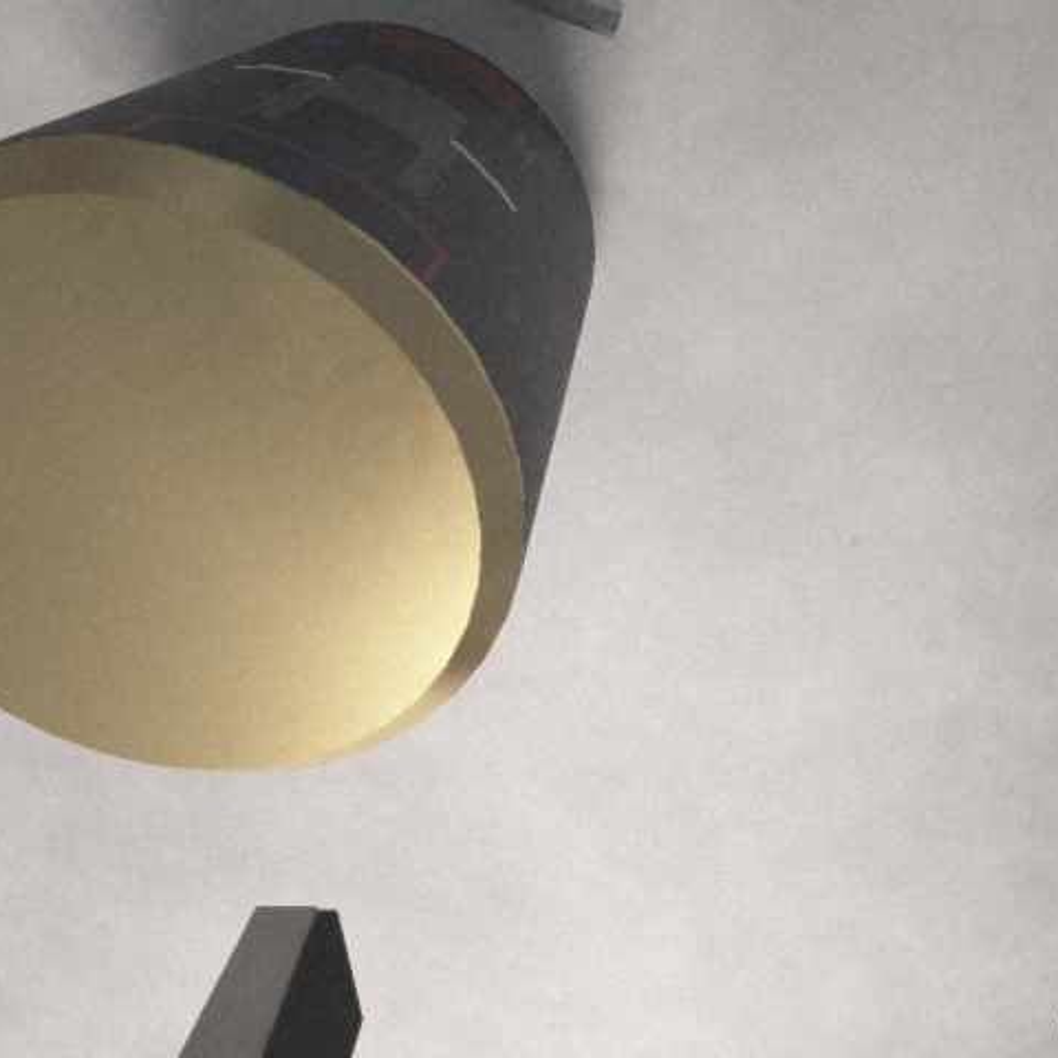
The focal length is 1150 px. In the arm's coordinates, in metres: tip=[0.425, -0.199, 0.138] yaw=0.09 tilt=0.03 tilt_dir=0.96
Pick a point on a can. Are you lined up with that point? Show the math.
Can: at (274, 395)
Going straight down, the gripper lands at: (700, 368)
Offset right in the picture ≈ -0.042 m
Offset up in the picture ≈ 0.040 m (measured in the arm's xy plane; from this camera angle, the point appears below the landing spot)
Picture right, in the arm's axes = (cos(yaw), sin(yaw)) = (cos(0.09), sin(0.09)) = (0.996, 0.090)
Picture up, in the arm's axes = (-sin(yaw), cos(yaw)) = (-0.090, 0.996)
Move = offset right × picture right + offset up × picture up = -0.042 × (0.996, 0.090) + 0.040 × (-0.090, 0.996) = (-0.045, 0.036) m
Goal = tip + move = (0.425, -0.199) + (-0.045, 0.036) = (0.380, -0.163) m
Length of the move = √((-0.045)² + 0.036²) = 0.058 m
Lined up (within 0.02 m)? 0.058 ≥ 0.02, so no
